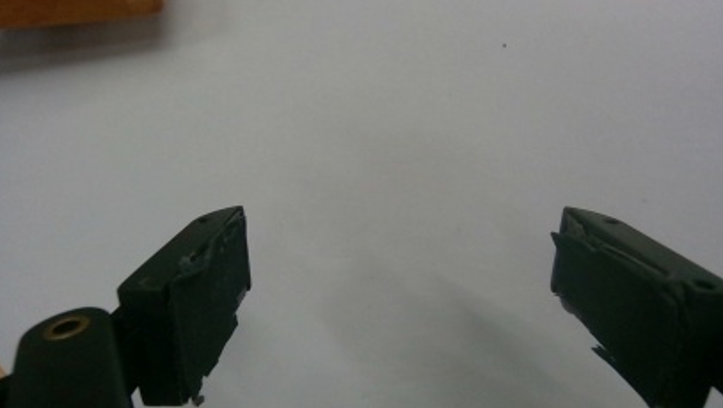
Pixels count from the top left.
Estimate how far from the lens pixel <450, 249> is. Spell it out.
fourteen centimetres
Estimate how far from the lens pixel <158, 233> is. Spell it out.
fifteen centimetres
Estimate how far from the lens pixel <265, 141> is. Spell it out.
seventeen centimetres
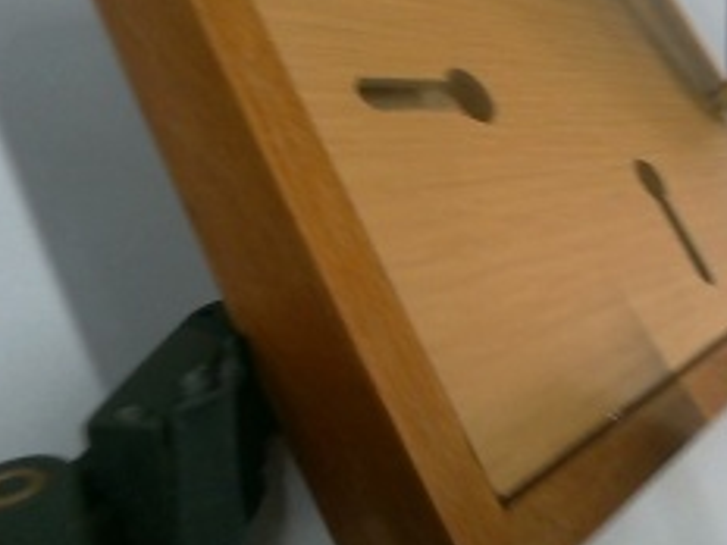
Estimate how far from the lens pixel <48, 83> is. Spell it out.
twelve centimetres
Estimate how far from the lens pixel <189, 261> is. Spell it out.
eleven centimetres
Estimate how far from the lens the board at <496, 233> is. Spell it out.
nine centimetres
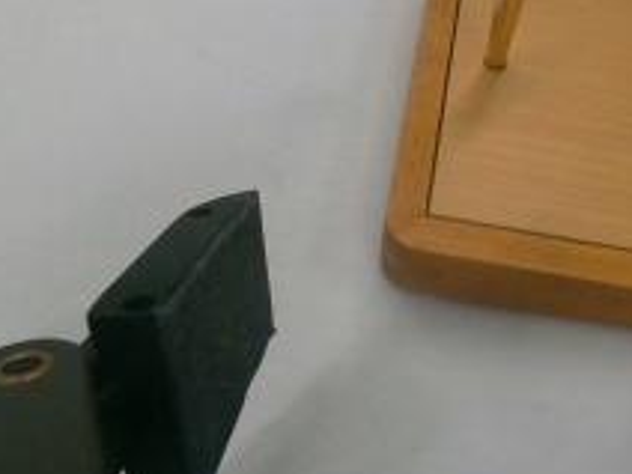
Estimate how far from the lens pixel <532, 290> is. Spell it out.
fourteen centimetres
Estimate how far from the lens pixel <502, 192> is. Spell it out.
fourteen centimetres
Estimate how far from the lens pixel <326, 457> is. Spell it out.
thirteen centimetres
